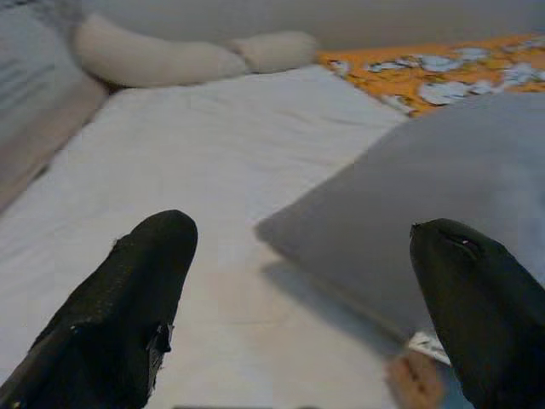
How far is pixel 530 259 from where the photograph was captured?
204 millimetres

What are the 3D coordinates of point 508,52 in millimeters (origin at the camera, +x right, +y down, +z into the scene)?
(718, -475, 1057)

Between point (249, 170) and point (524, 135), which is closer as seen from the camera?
point (524, 135)

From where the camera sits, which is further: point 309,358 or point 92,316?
point 309,358

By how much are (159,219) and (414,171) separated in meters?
0.237

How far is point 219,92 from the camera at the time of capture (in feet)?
3.171

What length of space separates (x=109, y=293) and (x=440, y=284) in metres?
0.075

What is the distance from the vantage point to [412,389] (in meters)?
0.249

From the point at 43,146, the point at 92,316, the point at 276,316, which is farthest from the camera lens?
the point at 43,146

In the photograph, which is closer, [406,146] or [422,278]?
[422,278]

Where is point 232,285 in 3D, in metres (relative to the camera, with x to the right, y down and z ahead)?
(-0.047, 0.087, 0.381)

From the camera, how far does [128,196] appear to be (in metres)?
0.553

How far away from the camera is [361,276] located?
26.6 cm

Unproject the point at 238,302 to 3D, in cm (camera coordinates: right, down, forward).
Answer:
(-3.8, 10.1, 36.2)

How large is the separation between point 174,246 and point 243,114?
77.7 cm

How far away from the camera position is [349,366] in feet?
0.971

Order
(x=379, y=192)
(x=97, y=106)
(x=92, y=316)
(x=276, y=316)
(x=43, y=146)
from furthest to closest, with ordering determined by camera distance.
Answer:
(x=97, y=106), (x=43, y=146), (x=276, y=316), (x=379, y=192), (x=92, y=316)

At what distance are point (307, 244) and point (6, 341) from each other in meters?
0.315

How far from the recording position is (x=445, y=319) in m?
0.084

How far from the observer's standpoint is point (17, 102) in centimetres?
67.1

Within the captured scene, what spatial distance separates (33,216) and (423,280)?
587 millimetres

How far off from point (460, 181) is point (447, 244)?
0.194m

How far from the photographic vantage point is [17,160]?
2.034ft
